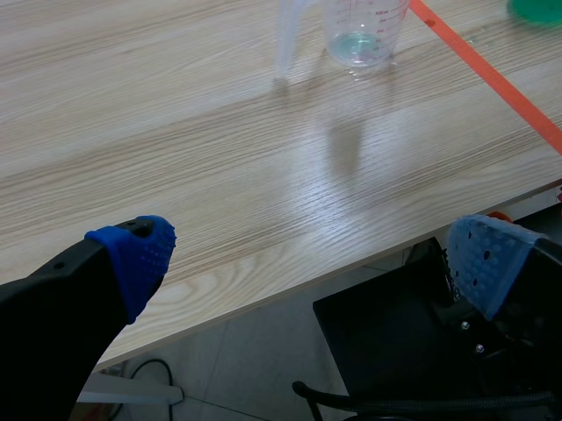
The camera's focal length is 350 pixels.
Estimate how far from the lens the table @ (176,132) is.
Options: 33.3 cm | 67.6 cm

33.3 cm

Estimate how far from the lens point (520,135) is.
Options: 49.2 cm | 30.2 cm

30.2 cm

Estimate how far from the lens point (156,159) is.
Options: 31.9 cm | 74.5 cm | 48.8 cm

31.9 cm

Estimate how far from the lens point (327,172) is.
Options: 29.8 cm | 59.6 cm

29.8 cm

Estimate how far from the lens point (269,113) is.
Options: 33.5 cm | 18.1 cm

33.5 cm

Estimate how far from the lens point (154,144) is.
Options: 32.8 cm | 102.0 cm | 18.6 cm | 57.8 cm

32.8 cm

